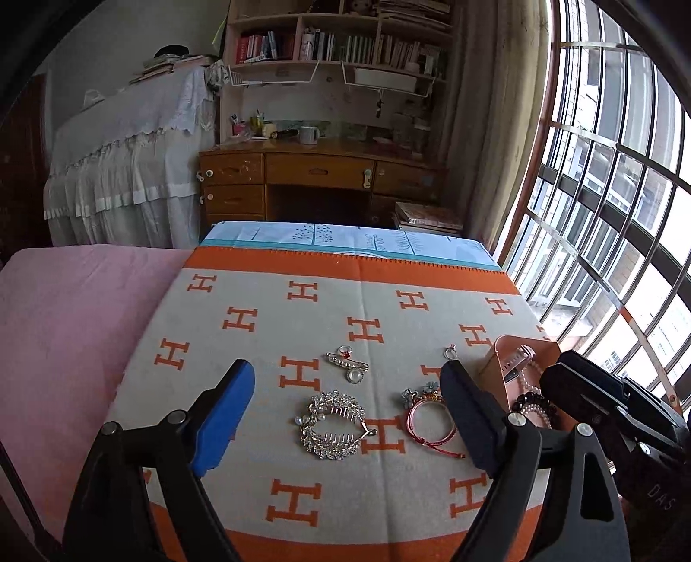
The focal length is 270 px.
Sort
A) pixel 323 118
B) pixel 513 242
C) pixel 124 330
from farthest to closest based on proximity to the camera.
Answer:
1. pixel 323 118
2. pixel 513 242
3. pixel 124 330

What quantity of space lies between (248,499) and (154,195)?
4.544 ft

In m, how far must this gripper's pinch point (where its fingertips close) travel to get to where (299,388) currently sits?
0.177

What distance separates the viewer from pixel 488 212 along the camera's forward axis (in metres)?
0.771

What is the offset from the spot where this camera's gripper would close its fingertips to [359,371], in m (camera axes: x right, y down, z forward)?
(0.019, 0.058, 0.177)

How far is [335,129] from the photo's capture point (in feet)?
4.677

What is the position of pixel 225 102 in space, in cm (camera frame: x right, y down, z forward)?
(-65.3, -104.7, 107.4)

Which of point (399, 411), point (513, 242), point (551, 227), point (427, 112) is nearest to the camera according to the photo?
point (399, 411)

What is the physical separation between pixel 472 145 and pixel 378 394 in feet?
3.521

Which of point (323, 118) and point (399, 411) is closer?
point (399, 411)

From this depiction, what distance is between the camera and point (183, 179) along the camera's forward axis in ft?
3.524

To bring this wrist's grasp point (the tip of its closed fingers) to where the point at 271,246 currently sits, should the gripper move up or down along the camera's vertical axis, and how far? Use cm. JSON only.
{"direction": "up", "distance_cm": 12.7}

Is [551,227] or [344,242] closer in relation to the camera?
[344,242]

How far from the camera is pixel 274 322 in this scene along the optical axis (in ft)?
1.166

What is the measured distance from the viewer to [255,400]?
0.869ft

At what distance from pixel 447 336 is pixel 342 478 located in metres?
0.248

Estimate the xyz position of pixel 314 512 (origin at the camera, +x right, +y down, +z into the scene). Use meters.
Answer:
(-0.027, 0.198, 0.179)

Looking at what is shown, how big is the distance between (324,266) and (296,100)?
1416 mm

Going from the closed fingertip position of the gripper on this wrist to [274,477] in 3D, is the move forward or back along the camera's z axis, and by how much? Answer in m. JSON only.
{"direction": "forward", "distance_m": 0.071}

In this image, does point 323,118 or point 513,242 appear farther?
point 323,118

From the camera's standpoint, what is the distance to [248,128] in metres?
1.292

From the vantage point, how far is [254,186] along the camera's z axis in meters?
1.141

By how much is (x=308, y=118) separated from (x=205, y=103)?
64.3 centimetres

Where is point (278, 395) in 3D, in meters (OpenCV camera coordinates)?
(-0.073, 0.113, 0.273)

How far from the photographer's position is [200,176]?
108.2 cm

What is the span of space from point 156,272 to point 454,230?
1039 mm

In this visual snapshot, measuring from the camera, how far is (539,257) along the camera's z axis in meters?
0.812
